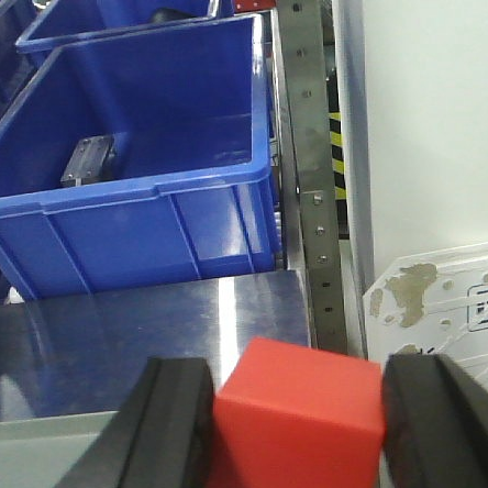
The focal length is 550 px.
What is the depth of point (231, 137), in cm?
95.6
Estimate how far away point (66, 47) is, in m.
0.93
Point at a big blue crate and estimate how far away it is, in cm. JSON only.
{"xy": [178, 92], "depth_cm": 99.2}
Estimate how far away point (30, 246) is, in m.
0.63
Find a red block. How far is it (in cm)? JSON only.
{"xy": [300, 422], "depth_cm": 9.4}
